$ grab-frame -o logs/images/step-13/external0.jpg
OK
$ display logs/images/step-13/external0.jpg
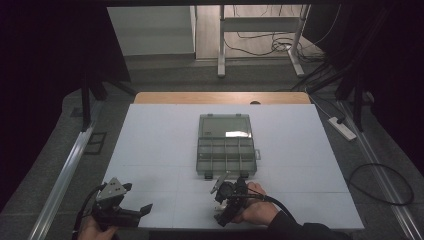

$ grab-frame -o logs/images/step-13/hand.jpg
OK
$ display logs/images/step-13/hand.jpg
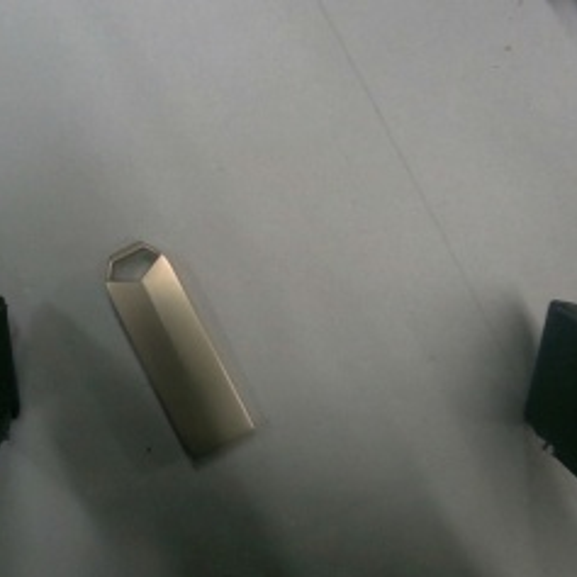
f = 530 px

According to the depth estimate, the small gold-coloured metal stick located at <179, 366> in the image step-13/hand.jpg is 9.5 centimetres from the camera.
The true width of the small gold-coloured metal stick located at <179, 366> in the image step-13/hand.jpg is 1.3 centimetres.
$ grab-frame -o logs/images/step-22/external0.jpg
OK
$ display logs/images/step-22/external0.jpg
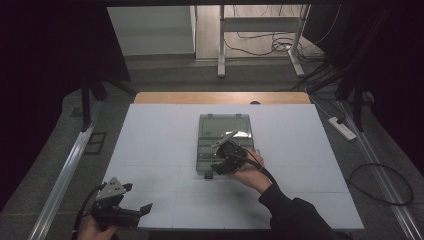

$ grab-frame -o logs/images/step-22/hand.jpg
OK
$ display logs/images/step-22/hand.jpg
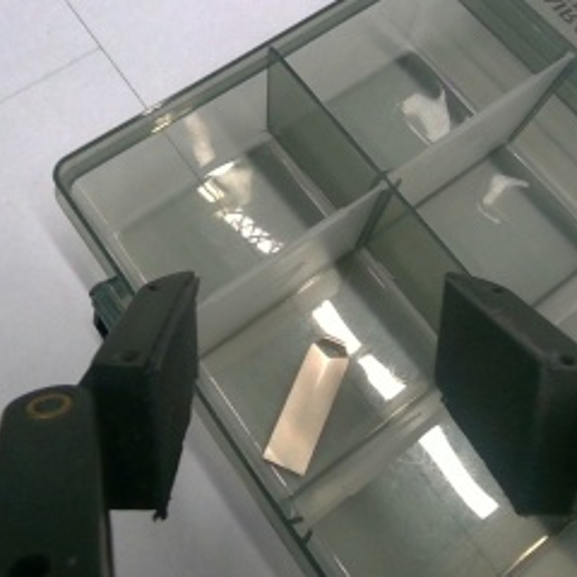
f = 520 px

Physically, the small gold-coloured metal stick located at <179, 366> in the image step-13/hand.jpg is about 4.0 centimetres in length.
